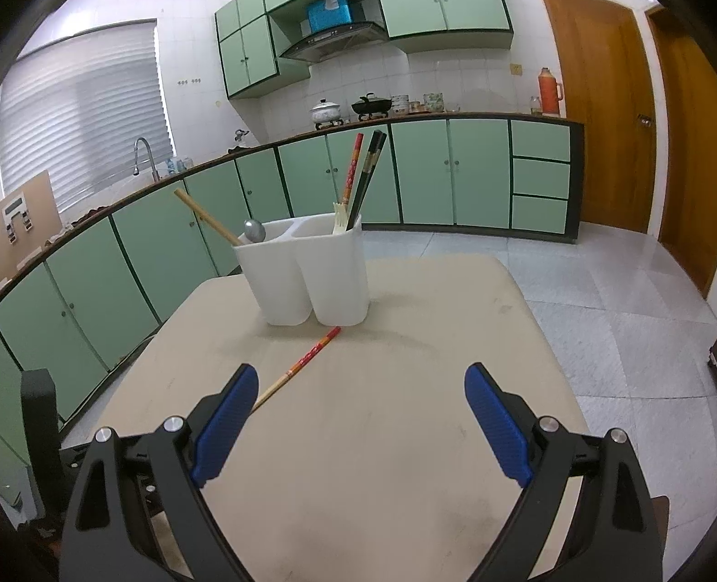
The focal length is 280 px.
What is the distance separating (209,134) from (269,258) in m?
2.331

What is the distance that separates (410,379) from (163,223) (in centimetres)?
154.1

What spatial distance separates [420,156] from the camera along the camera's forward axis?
5.054 ft

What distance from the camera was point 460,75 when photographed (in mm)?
1491

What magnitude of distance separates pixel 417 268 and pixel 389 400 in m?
0.240

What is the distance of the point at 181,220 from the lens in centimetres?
131.7

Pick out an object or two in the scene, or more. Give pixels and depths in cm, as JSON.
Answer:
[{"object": "holder", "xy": [316, 277], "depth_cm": 30.7}, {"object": "metal spoon", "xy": [254, 230], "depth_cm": 34.1}, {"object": "chopstick", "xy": [306, 359], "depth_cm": 29.9}]

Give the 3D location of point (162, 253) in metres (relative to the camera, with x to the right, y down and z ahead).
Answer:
(-1.070, -0.209, 1.253)

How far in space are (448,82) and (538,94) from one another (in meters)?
0.686

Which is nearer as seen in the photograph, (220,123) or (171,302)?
(171,302)

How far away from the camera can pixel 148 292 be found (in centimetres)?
120.6

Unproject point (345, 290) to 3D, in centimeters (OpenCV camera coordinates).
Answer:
(-1.4, -0.1, 31.4)

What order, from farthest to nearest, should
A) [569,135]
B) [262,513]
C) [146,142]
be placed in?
[146,142], [569,135], [262,513]

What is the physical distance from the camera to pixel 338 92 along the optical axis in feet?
6.380

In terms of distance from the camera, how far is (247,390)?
0.335 ft

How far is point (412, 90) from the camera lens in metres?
1.717

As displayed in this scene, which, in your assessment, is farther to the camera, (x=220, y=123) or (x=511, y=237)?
(x=220, y=123)

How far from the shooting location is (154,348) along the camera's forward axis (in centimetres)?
36.0
